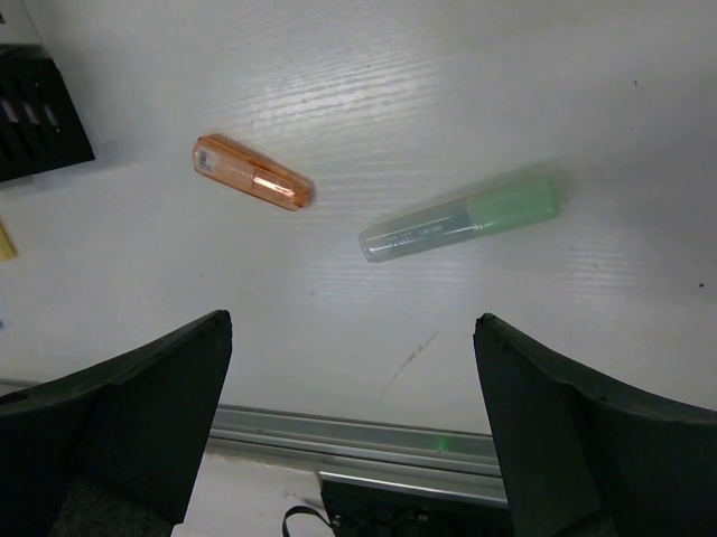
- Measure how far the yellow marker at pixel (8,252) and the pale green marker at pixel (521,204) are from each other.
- About 47.9 centimetres, straight-line.
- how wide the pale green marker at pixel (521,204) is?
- Probably around 2.3 centimetres.
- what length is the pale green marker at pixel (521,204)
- 11.9 centimetres.
